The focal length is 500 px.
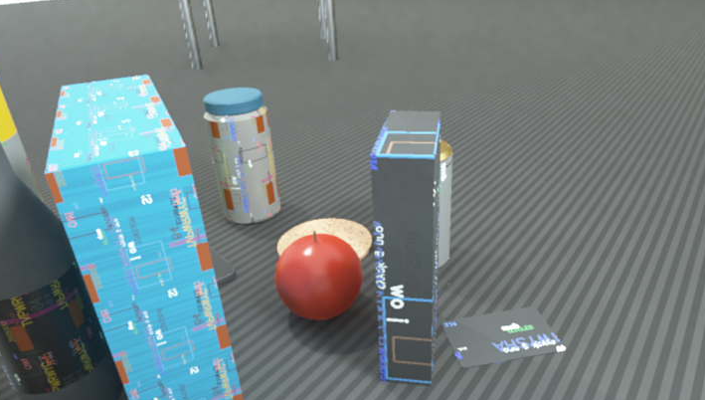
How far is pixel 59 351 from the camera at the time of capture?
324 mm

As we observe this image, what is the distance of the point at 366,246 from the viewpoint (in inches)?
20.80

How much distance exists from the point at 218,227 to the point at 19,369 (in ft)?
0.942

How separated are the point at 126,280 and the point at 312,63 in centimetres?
123.7

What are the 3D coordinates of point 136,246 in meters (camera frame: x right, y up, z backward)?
(-0.101, -0.022, -0.238)

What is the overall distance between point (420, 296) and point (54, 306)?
227mm

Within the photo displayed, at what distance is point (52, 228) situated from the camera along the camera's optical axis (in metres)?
0.310

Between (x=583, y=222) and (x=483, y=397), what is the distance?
0.286 m

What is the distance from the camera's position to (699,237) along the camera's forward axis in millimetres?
508

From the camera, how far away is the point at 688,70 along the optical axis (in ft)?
3.678

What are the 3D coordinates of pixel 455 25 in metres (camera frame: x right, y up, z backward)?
(0.403, 0.677, -1.905)

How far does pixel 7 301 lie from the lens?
11.73 inches

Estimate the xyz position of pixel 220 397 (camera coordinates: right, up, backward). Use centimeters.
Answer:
(-7.7, -11.5, -29.6)

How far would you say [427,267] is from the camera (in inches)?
12.34

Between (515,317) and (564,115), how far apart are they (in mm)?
581

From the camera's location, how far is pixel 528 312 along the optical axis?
1.386 feet

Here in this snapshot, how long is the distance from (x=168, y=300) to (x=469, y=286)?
291 millimetres

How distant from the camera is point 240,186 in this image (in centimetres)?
56.4
